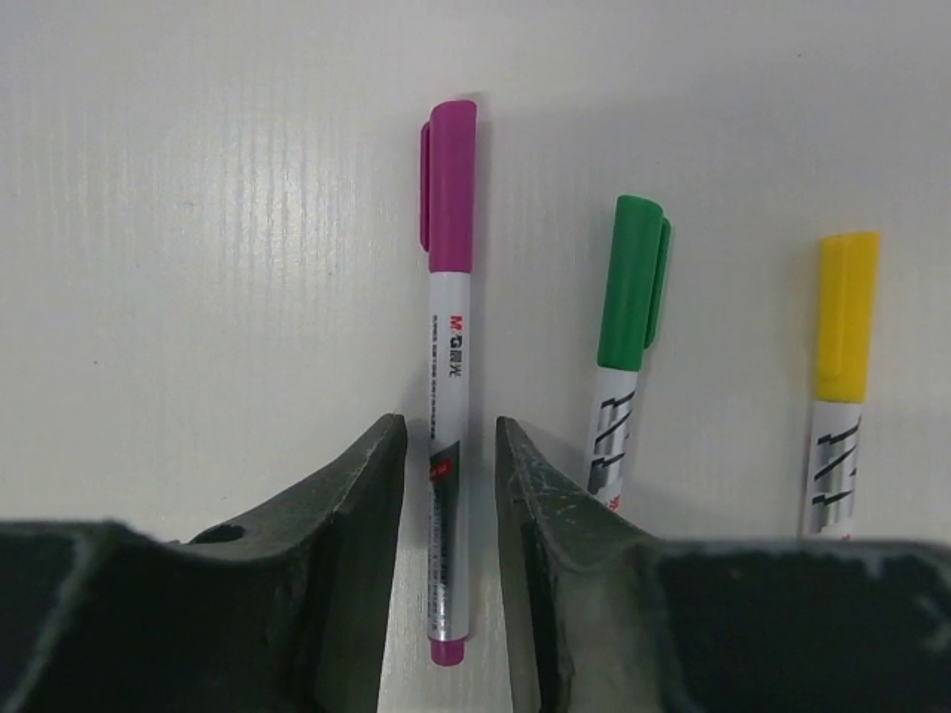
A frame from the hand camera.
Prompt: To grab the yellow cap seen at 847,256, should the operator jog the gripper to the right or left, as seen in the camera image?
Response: right

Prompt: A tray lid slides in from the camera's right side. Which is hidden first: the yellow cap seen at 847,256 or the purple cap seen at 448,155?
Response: the yellow cap

